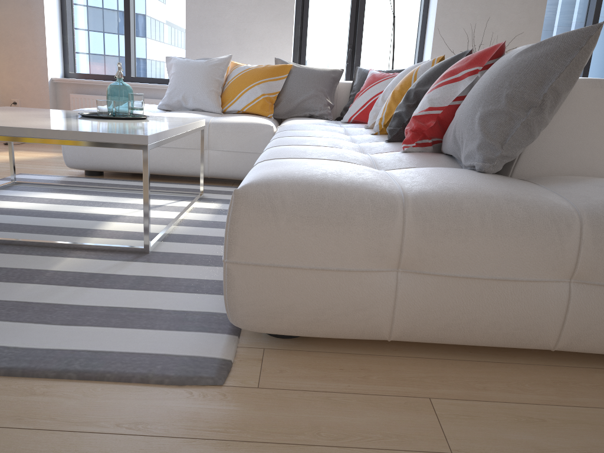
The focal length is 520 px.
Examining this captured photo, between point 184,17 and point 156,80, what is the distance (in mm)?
692

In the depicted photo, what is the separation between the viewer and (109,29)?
17.4 feet

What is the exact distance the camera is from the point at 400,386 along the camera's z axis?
3.88 ft

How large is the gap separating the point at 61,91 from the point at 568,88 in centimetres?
491

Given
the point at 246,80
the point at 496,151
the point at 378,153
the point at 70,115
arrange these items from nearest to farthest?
1. the point at 496,151
2. the point at 378,153
3. the point at 70,115
4. the point at 246,80

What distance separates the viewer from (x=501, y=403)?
1140mm

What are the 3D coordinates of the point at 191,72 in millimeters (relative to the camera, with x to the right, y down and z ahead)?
(-813, -1130, 3846)

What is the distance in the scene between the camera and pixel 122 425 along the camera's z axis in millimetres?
986

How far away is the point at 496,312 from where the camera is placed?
125 cm

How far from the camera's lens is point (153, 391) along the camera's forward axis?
3.61 feet

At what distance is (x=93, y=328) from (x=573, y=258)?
3.88ft

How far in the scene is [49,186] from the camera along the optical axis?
297cm

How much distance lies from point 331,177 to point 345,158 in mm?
454

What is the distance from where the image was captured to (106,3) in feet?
17.2

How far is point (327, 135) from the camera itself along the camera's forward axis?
252cm

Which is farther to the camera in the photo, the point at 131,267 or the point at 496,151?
the point at 131,267

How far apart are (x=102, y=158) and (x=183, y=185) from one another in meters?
0.56

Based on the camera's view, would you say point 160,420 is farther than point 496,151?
No

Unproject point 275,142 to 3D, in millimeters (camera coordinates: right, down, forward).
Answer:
(-112, -352, 2188)

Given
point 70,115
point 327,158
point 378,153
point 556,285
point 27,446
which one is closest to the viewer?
point 27,446

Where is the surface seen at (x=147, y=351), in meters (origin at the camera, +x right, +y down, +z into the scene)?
(-0.37, 0.29, 1.24)

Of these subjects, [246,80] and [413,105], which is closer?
[413,105]

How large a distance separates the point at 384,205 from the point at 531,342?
510 millimetres
